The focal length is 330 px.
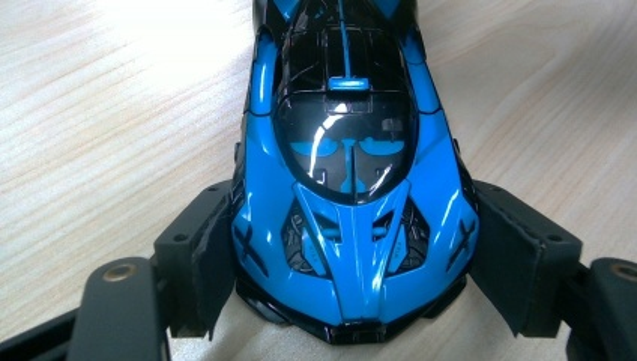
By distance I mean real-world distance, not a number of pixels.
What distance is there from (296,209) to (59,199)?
9.4 cm

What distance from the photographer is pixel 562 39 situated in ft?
0.514

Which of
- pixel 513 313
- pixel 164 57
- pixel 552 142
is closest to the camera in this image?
pixel 513 313

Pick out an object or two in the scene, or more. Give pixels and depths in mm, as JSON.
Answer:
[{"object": "blue toy car", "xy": [353, 187], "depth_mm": 78}]

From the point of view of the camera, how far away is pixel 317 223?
0.245ft

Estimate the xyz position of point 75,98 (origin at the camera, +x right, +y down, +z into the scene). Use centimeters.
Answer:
(-10.2, -3.5, 13.7)

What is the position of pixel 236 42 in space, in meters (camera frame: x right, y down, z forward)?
(-0.038, -0.065, 0.155)

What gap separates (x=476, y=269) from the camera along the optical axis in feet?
0.267

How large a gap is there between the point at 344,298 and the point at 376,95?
0.051m

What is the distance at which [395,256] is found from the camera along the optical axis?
0.239 feet

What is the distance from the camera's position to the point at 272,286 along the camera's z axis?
7.2 cm

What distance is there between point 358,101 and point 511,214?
1.75 inches

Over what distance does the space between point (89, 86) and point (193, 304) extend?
12.5cm

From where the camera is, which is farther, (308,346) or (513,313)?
(308,346)

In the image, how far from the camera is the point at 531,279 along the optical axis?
64 millimetres

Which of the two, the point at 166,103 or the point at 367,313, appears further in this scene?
the point at 166,103

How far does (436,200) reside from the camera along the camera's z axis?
77 millimetres

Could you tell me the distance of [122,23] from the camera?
162 millimetres
